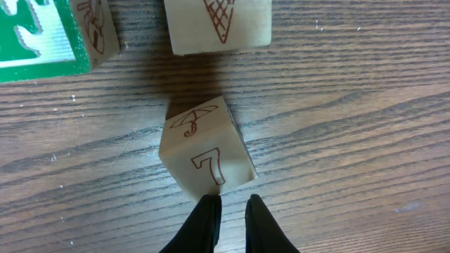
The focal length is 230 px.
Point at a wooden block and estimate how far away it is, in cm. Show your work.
Position in the image: (210, 35)
Opposite edges: (168, 27), (271, 27)
Size in the image = 271 − 168 = 103 px
Physical size ≈ 3.0 cm
Distance from the camera = focal length × physical size / size in the image = 230 × 3.0 / 103 = 6.7 cm
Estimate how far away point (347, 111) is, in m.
0.121
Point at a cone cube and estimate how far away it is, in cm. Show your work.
Position in the image: (239, 20)
Opposite edges: (168, 27), (271, 27)
Size in the image = 271 − 168 = 103 px
Physical size ≈ 3.0 cm
Distance from the camera = focal length × physical size / size in the image = 230 × 3.0 / 103 = 6.7 cm
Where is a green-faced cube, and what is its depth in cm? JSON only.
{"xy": [31, 35], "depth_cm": 6.0}
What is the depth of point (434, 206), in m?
0.171
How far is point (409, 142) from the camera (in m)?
0.137
